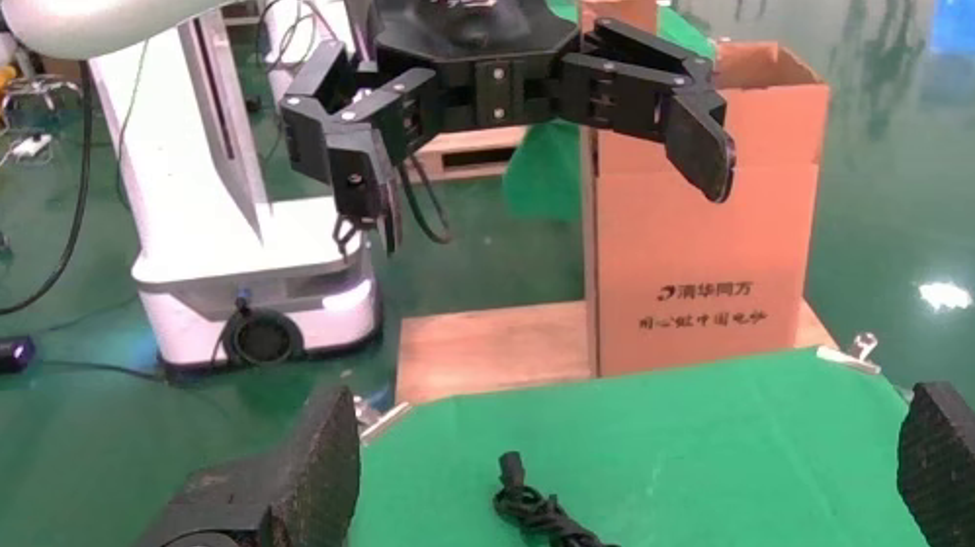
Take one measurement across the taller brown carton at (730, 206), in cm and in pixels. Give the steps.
Real size ≈ 40.7 cm
Edge pixels: (586, 211), (814, 204)
Size in the image = √((814 − 586)² + (211 − 204)²) = 228 px
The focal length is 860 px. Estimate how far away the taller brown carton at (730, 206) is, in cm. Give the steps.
Distance from the camera = focal length × real size ÷ size in the image = 860 × 40.7 ÷ 228 = 153.5 cm
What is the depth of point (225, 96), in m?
2.011
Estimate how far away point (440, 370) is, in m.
2.175
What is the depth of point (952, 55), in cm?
422.3
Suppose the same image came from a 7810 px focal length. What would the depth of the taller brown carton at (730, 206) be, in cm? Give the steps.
Distance from the camera = focal length × real size ÷ size in the image = 7810 × 40.7 ÷ 228 = 1394.2 cm
